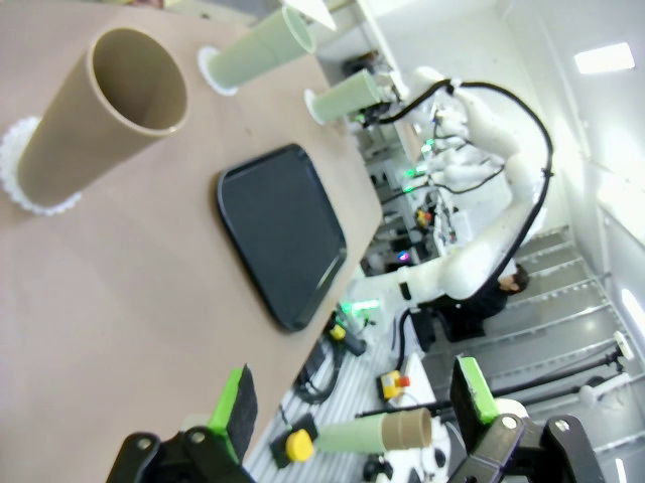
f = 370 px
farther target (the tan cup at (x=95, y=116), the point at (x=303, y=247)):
The point at (x=303, y=247)
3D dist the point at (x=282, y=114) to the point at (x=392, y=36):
464.6 centimeters
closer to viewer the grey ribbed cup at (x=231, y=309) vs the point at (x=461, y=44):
Can't see any grey ribbed cup
